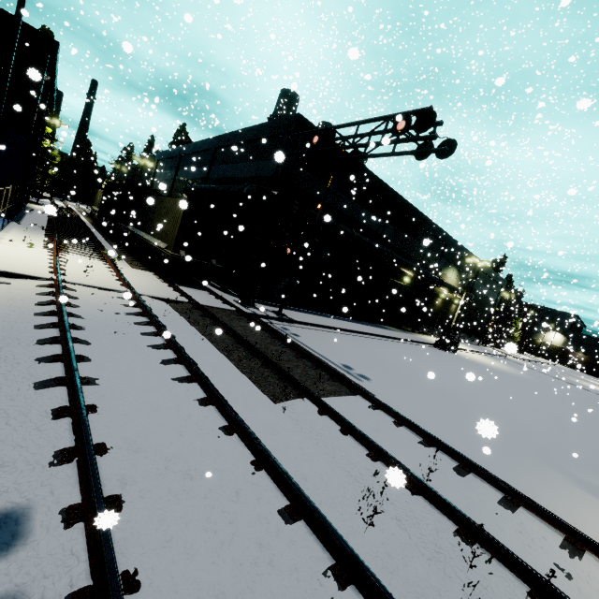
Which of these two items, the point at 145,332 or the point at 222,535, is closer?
the point at 222,535

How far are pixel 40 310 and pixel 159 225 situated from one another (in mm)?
3743

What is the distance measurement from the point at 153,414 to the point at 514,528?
19.9 ft

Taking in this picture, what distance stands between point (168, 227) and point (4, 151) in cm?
1162

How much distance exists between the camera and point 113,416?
4.24 m

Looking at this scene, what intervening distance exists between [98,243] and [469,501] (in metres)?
21.4

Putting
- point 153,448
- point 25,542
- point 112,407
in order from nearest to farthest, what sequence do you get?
1. point 25,542
2. point 153,448
3. point 112,407

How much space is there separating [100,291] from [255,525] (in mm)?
9348

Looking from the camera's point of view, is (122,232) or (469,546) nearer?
(469,546)

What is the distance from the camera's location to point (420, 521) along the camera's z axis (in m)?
4.31

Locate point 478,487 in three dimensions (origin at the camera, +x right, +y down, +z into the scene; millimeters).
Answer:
(3427, 3588, 5727)

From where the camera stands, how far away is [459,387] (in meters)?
14.3

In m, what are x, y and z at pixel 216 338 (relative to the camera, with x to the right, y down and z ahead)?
(-2.60, 1.22, 9.40)

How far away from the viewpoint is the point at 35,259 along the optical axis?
10.8 m

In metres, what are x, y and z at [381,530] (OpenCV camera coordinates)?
(1.06, 2.98, 3.87)

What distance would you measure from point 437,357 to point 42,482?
2261 cm

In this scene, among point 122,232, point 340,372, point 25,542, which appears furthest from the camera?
point 122,232

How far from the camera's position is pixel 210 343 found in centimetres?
891

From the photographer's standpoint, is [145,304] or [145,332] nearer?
[145,332]

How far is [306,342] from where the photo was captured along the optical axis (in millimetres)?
13266

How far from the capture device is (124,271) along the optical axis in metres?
13.8

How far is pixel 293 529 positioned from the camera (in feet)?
11.2

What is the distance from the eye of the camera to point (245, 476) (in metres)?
3.97
